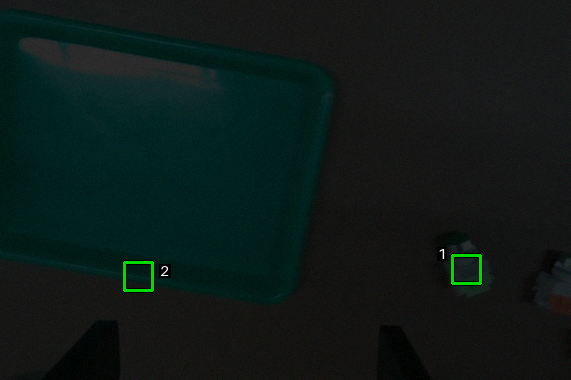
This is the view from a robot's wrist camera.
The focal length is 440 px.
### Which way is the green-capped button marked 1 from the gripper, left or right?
I'd say right.

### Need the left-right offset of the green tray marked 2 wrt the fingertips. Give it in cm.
Maybe 13.6 cm left.

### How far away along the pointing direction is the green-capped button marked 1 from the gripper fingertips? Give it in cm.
About 29.0 cm.

